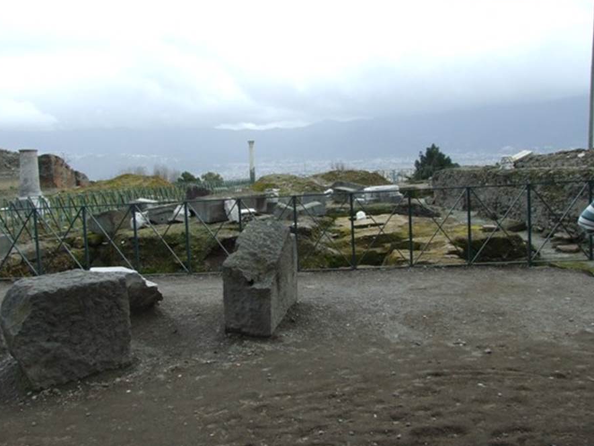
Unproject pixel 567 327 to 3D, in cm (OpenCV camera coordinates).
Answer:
(265, 102, 633)

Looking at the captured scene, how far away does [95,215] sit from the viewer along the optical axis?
39.7 feet

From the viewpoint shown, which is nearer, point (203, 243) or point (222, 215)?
point (203, 243)

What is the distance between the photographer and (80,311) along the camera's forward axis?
5262 mm

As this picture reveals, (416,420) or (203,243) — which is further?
(203,243)

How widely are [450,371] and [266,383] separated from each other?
1432mm

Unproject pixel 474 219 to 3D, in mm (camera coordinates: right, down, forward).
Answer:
(4242, -71, 15408)

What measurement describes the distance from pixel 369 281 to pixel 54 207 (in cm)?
828

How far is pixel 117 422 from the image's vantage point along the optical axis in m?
4.45

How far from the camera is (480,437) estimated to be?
3.75 metres

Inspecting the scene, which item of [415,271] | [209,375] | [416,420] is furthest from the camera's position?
[415,271]

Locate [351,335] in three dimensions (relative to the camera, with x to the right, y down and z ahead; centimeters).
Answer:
(53, 110, 627)

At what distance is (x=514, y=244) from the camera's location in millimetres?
9905

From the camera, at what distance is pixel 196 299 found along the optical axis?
7.52m

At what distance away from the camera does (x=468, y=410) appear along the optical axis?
13.6 ft

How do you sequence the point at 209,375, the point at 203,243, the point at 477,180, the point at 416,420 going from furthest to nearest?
the point at 477,180
the point at 203,243
the point at 209,375
the point at 416,420

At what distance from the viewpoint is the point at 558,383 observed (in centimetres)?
463

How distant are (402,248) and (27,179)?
13.7m

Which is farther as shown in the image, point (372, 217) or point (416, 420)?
point (372, 217)

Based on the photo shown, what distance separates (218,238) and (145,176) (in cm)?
2225

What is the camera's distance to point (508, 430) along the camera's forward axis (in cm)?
383

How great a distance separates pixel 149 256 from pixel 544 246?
22.7ft

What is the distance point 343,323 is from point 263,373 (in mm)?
1579
